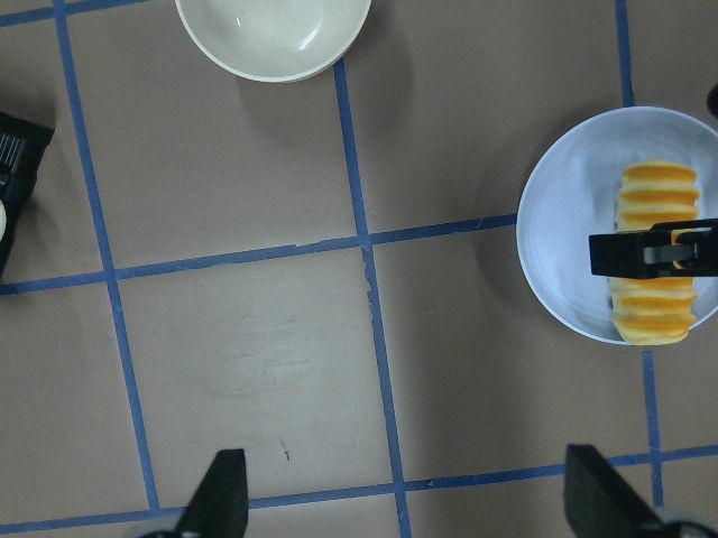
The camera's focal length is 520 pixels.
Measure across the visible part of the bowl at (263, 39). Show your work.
Physical size ≈ 12.0 cm
Edges: (194, 40), (352, 40)
Apparent size = 352 - 194 = 158 px
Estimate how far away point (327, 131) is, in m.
0.461
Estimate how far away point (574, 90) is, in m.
0.450
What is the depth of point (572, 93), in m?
0.451
